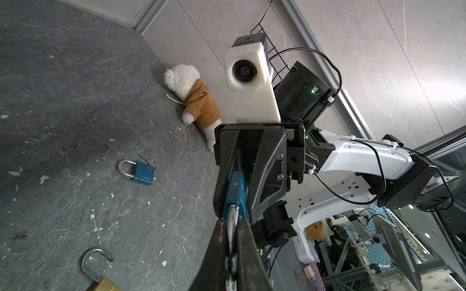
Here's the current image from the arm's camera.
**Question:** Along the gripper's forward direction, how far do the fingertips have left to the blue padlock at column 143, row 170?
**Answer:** The blue padlock at column 143, row 170 is 19.4cm ahead.

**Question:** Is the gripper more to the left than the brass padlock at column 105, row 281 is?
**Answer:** Nope.

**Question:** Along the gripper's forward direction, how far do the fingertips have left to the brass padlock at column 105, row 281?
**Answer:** The brass padlock at column 105, row 281: 4.5cm.

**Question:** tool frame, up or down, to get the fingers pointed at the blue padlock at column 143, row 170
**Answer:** Move the gripper down.

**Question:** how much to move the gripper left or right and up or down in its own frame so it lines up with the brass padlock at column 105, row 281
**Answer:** Move the gripper 15.3cm left and 14.7cm down.

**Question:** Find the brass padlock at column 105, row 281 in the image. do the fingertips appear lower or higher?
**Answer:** The fingertips are higher in the image.

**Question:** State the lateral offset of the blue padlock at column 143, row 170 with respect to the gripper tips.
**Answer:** That's 16.8cm left.

